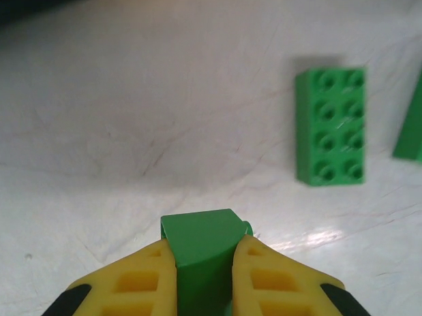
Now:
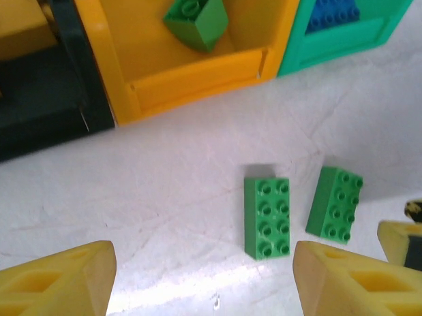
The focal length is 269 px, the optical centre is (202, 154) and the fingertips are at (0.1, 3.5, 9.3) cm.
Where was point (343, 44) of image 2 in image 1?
out of view
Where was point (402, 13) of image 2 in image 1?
out of view
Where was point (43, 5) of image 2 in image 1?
out of view
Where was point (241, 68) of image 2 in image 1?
out of view
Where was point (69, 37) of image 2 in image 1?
out of view
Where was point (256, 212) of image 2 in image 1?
[311, 116]
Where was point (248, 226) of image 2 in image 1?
[301, 143]
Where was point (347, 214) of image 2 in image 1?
out of view
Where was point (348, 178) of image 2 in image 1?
out of view
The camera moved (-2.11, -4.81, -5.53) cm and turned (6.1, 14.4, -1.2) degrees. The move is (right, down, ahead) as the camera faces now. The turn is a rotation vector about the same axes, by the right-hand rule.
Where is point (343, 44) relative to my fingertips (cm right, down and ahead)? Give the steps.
In image 1: out of view, so can't triangulate
Estimated depth ≈ 21.3 cm
Right of the camera ≈ 11.3 cm
Down from the camera ≈ -8.9 cm
From the fingertips = (right, down, depth) - fingertips = (11.3, -8.9, 21.3) - (0.1, 3.5, 9.3) = (11.2, -12.4, 12.0) cm
Between the fingers? no
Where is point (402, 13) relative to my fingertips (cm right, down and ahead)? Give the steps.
In image 1: out of view, so can't triangulate
Estimated depth ≈ 21.5 cm
Right of the camera ≈ 16.2 cm
Down from the camera ≈ -11.4 cm
From the fingertips = (right, down, depth) - fingertips = (16.2, -11.4, 21.5) - (0.1, 3.5, 9.3) = (16.1, -14.9, 12.2) cm
Between the fingers? no
